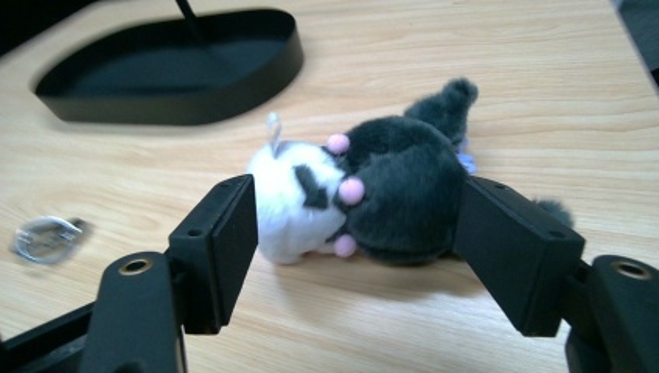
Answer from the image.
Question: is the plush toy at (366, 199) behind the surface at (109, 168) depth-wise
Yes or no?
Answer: no

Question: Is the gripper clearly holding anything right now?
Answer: Its two black jaws are open on either side of a soft toy, but it isn't clearly gripping it.

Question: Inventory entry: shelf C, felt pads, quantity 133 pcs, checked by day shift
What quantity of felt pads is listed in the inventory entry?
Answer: The entry lists 133 pcs of felt pads.

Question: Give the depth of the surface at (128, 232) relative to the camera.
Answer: 7.9 inches

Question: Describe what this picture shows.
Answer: A black and white plush toy with pink round bits lies on a light wood-grain table between two black gripper jaws, with a black tray-like object behind it and a small shiny item to the left.

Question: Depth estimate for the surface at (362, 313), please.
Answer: 5.6 inches

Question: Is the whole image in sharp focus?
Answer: No, the picture is soft overall, and the items toward the back and left are noticeably blurry.

